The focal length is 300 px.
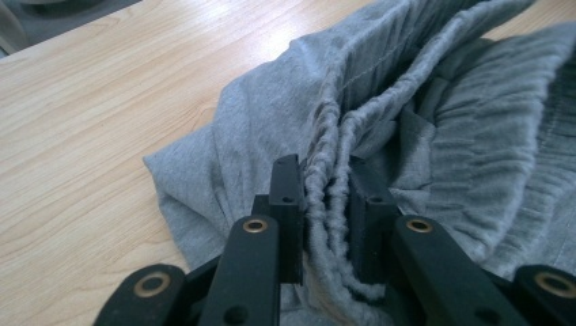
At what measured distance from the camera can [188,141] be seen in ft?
0.56

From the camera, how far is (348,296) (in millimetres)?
81

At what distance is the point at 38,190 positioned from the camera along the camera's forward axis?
174 millimetres

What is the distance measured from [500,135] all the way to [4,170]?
270 millimetres

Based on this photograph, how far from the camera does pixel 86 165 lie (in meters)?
0.18

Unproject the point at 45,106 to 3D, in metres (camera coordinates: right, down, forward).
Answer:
(-0.178, -0.041, 0.214)

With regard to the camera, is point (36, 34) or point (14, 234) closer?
point (14, 234)

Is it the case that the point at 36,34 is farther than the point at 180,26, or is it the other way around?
the point at 36,34

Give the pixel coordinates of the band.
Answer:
(324, 184)

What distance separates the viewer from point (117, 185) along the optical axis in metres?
0.17

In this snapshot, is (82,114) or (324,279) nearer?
(324,279)

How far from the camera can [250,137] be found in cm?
15.0

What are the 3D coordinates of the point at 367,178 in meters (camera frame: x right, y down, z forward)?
(0.024, 0.005, 0.088)

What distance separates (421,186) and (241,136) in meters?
0.09

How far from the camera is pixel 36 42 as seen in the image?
1.32m

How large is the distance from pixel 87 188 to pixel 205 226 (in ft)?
0.27

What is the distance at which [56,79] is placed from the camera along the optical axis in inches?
9.08

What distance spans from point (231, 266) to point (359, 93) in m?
0.09
